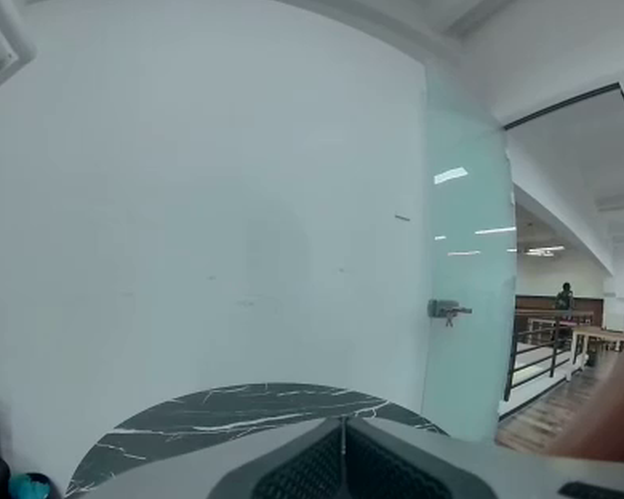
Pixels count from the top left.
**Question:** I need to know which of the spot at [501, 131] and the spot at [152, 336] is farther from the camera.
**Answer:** The spot at [501, 131].

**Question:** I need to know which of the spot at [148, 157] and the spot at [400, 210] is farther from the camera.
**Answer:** The spot at [400, 210].

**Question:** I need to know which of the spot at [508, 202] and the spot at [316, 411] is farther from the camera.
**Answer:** The spot at [508, 202].

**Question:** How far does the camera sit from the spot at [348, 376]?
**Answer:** 0.861 metres or so.

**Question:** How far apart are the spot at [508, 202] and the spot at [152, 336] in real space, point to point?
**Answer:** roughly 1.993 metres

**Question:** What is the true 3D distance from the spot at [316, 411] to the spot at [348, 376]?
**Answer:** They're about 0.348 metres apart.

